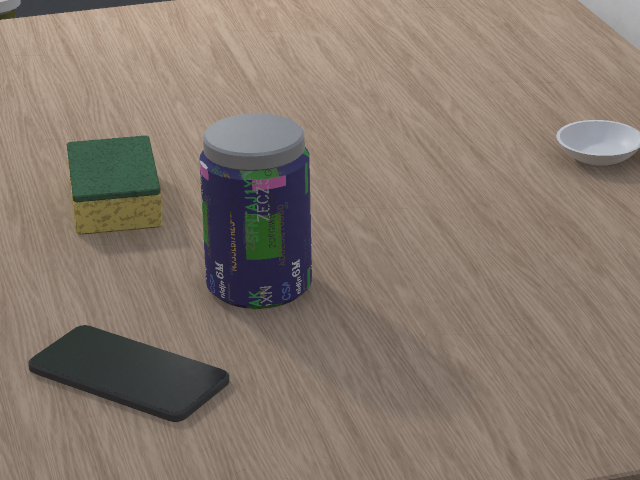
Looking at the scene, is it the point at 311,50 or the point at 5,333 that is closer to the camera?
the point at 5,333

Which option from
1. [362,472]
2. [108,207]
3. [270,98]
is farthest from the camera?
[270,98]

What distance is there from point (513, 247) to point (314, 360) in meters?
0.241

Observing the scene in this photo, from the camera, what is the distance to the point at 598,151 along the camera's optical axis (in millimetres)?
1636

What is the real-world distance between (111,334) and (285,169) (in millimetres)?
182

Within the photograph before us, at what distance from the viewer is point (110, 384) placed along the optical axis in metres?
1.287

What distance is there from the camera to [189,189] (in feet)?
5.215

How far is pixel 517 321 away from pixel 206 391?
0.843ft

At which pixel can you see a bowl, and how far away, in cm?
(599, 141), 165.4 cm

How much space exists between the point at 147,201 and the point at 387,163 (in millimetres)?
244

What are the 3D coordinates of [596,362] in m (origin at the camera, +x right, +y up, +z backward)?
(0.205, -0.091, -1.318)

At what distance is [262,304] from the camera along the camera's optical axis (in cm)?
138.9

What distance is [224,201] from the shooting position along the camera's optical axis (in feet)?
4.443

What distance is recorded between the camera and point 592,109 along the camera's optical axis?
5.682ft

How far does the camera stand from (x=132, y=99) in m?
1.773

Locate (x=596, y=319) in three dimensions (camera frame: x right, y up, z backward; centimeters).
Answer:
(21.3, -6.1, -137.4)

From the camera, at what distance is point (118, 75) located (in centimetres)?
183.0

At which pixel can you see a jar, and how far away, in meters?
[256,210], 1.350 meters

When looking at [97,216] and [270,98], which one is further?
[270,98]
